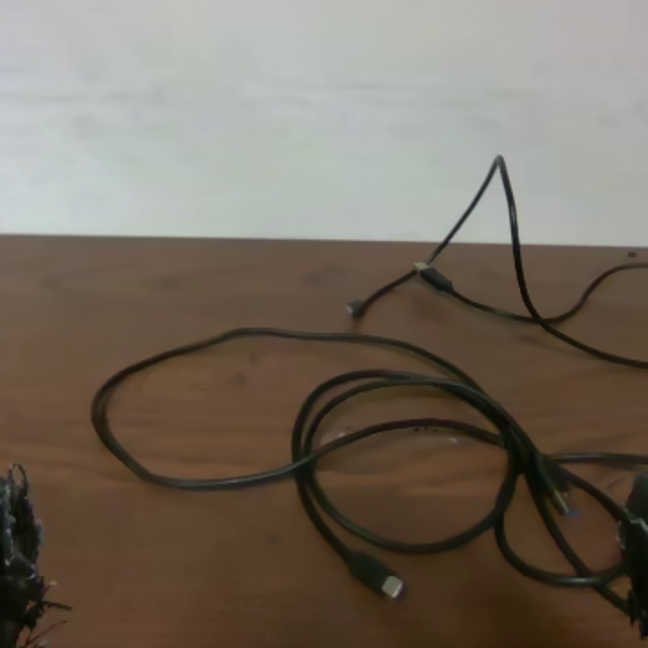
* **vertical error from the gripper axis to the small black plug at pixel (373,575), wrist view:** Down: 144 millimetres
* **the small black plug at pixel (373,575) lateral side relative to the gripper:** Right
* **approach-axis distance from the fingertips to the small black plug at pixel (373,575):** 122 millimetres
